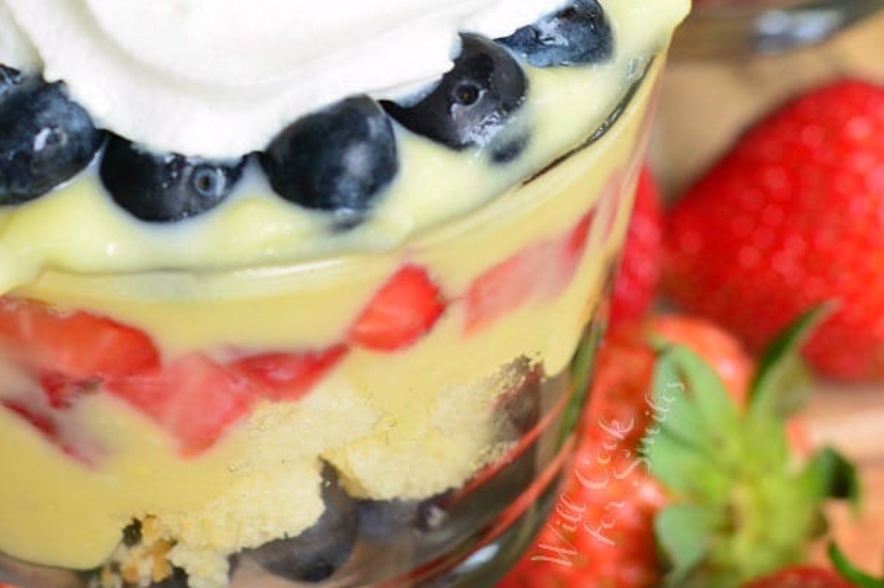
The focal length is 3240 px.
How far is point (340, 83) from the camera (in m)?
0.34
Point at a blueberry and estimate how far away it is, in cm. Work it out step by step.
Position in the image: (468, 96)
Edges: (414, 133), (516, 63)
Size in the image = sqrt((516 - 414)^2 + (133 - 63)^2) = 124 px
True size ≈ 1.3 cm
Distance = focal length * true size / size in the image = 3240 * 1.3 / 124 = 34.0 cm
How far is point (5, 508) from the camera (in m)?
0.36
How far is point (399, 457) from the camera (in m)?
0.36
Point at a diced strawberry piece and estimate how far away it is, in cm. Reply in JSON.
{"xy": [41, 336], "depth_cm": 34.0}
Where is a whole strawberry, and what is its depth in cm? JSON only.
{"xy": [663, 504], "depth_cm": 42.5}
